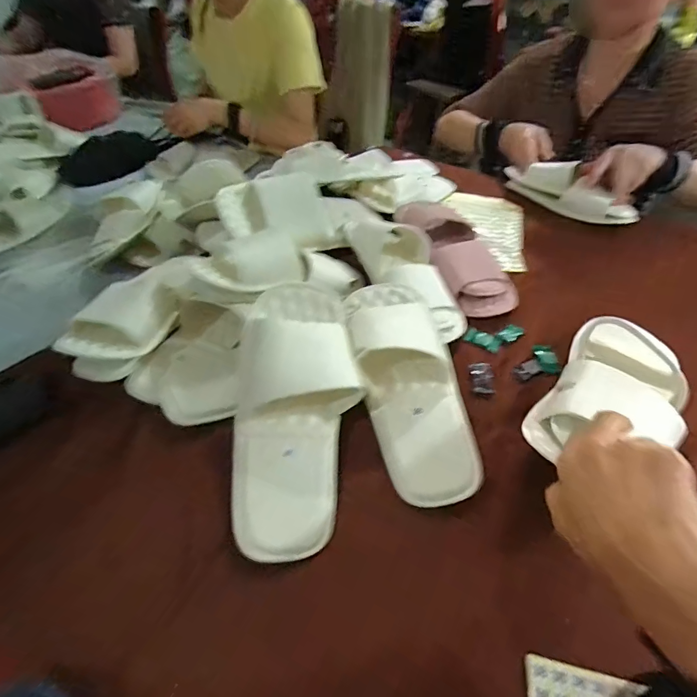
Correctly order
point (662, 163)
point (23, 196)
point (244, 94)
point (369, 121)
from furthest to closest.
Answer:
point (369, 121), point (244, 94), point (23, 196), point (662, 163)

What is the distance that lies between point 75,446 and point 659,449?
1.601 feet

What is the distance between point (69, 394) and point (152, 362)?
3.52 inches

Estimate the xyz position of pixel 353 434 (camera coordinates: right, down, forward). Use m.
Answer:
(0.005, 0.088, 0.405)

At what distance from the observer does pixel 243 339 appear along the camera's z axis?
411 mm

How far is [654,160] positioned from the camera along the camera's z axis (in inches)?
27.16

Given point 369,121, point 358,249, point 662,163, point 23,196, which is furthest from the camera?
point 369,121

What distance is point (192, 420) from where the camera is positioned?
0.404m

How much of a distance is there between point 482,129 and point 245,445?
2.859 ft

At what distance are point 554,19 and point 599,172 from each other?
3.986 feet

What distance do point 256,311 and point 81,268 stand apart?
50.3 cm

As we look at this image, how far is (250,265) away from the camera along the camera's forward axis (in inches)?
16.91

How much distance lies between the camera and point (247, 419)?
38.0cm

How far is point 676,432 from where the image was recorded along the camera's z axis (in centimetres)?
35.3

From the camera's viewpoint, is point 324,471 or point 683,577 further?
point 324,471

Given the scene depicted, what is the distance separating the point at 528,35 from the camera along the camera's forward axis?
1514 mm

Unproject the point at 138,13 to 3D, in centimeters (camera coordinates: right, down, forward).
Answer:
(-71.6, -114.4, 135.6)

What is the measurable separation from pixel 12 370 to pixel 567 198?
891 millimetres

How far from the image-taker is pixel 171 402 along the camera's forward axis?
415mm

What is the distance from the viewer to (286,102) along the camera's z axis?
3.085 ft

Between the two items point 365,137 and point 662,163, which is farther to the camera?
point 365,137

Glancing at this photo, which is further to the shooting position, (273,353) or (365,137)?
(365,137)

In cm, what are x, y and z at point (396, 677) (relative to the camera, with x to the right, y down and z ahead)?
(3.8, 25.9, 31.2)
